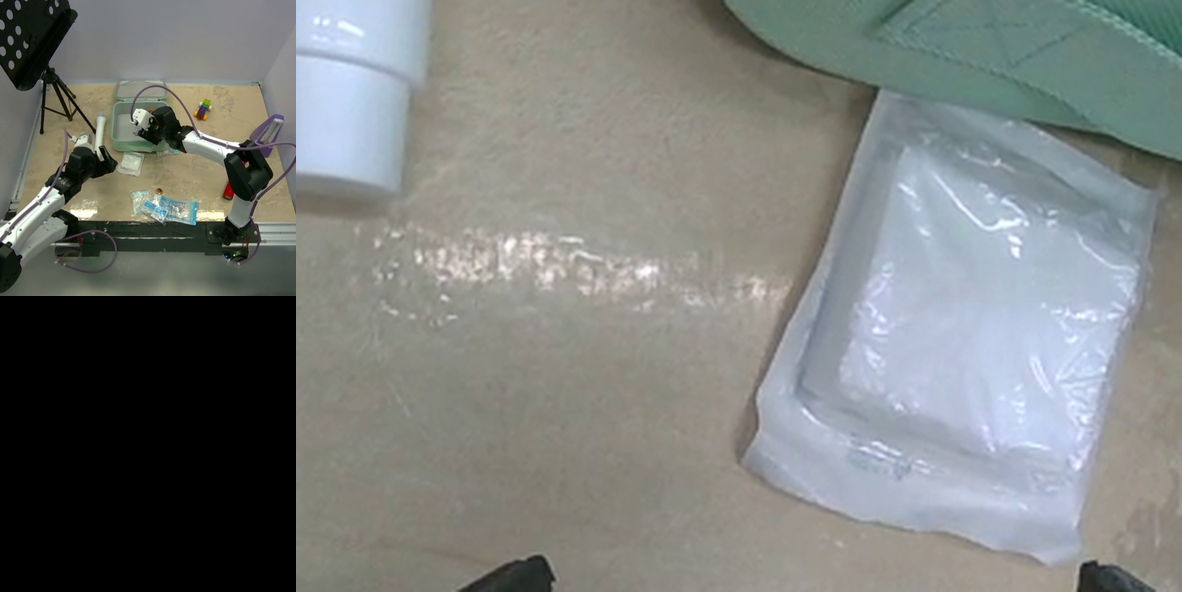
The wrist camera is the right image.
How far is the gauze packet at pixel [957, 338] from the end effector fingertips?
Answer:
4.3 inches.
